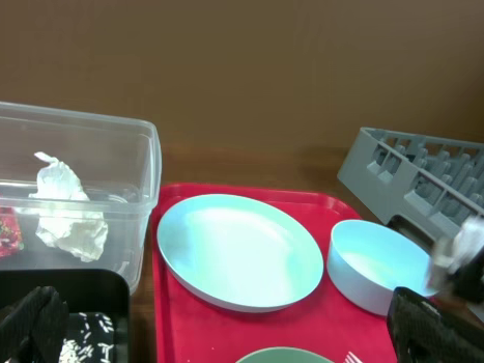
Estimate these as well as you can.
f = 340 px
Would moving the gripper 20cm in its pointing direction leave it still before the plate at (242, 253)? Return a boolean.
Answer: True
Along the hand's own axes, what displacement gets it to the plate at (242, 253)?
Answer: 1.6cm to the right, 16.6cm down, 24.0cm forward
